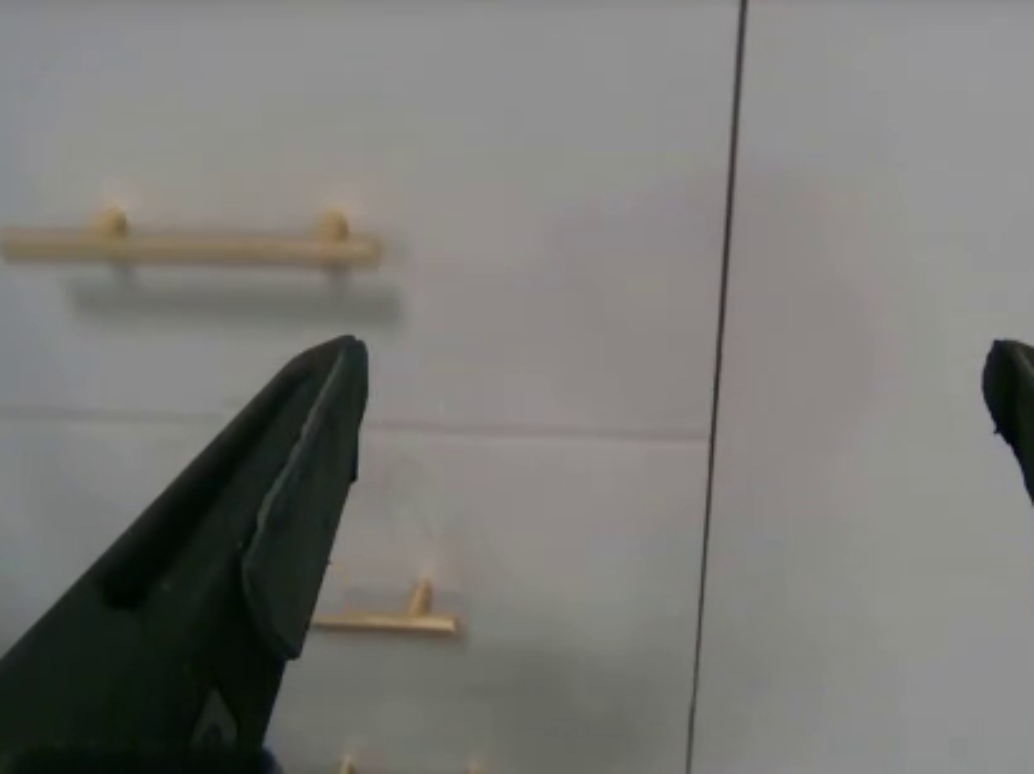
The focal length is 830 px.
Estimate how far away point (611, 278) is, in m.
0.324
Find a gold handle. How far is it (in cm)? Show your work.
Location: (331, 248)
Endpoints: (1, 236), (376, 241)
Span in the image = sqrt((376 - 1)^2 + (241 - 236)^2) = 375 px
Real span ≈ 14.1 cm
Depth = focal length * real span / span in the image = 830 * 14.1 / 375 = 31.2 cm
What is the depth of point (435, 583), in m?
0.456
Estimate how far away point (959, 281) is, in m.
0.317
